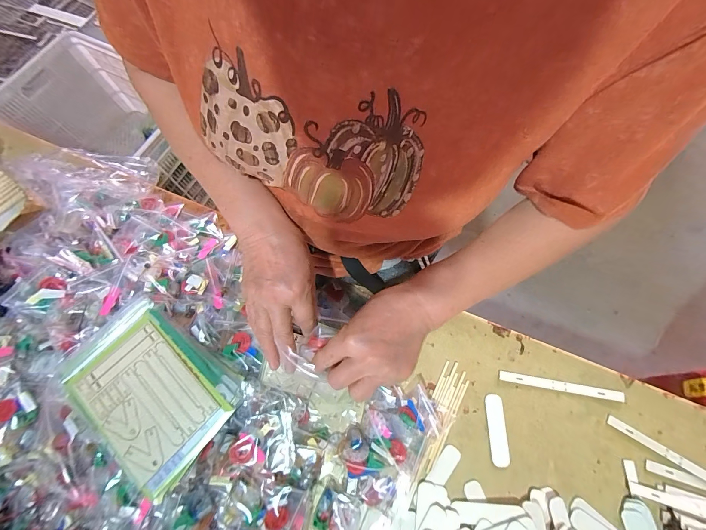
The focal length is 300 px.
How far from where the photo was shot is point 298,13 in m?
0.152

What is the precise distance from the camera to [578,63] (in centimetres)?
16.1

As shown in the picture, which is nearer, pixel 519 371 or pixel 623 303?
pixel 519 371

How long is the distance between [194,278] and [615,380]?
74.7cm

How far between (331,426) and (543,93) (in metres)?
0.514

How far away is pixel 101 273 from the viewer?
52.5cm

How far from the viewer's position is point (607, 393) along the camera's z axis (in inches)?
19.53

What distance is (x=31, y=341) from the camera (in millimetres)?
497

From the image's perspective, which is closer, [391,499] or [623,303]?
[391,499]

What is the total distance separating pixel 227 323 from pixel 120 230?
0.307m

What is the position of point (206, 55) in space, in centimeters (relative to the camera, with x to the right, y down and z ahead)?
(-9.6, -13.6, 19.6)

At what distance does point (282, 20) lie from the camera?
0.157 m

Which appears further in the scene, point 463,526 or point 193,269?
point 193,269

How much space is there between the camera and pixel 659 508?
44.8cm

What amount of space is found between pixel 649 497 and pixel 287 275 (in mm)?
618

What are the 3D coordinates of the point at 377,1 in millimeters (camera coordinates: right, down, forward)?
(11, -123, 140)

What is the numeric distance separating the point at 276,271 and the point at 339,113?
15.6cm

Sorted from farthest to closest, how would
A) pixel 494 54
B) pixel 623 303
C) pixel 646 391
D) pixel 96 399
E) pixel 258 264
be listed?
pixel 623 303 → pixel 646 391 → pixel 96 399 → pixel 258 264 → pixel 494 54

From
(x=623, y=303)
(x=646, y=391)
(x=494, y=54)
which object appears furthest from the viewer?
(x=623, y=303)

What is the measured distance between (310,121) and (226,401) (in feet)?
1.307

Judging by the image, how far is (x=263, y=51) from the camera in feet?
0.571

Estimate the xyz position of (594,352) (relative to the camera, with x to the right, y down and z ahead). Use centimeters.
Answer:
(94.6, 34.6, 118.1)

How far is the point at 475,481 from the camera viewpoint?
18.24 inches
